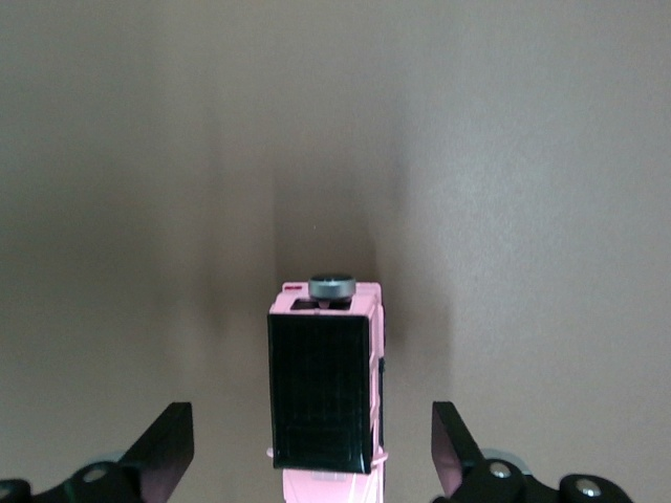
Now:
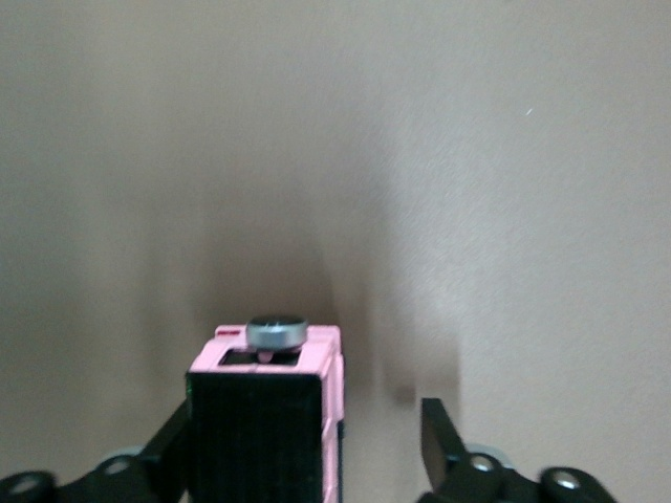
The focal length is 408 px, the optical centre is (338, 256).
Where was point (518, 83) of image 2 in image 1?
out of view
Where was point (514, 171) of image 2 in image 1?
[593, 58]
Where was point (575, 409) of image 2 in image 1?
[631, 270]
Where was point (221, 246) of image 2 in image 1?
[333, 124]
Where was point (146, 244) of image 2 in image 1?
[271, 122]
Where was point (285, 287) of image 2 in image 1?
[385, 159]
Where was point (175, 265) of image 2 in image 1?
[294, 140]
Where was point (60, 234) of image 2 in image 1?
[201, 114]
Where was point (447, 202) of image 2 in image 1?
[529, 87]
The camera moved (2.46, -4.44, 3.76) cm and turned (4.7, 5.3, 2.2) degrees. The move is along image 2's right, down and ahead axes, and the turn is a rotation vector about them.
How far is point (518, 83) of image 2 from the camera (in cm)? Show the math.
Same point in image 1: out of view, so can't triangulate
Estimated depth ≈ 15.9 cm
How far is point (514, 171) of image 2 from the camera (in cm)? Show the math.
Same point in image 1: (593, 58)
Lens distortion: small
Without the rotation = (593, 58) rotated by (-4.7, -5.3, -2.2) degrees = (529, 98)
Parallax in y = 98 - 171 = -73 px
Pixels from centre = 98 - 256 = -158 px
Depth = (focal length × move down - pixels from centre × move ahead) / parallax = (408 × (-4.44) - (-158) × 3.76) / (-73) = (-1811.52 - (-594.08)) / (-73) = -1217.44 / (-73) = 16.7 cm
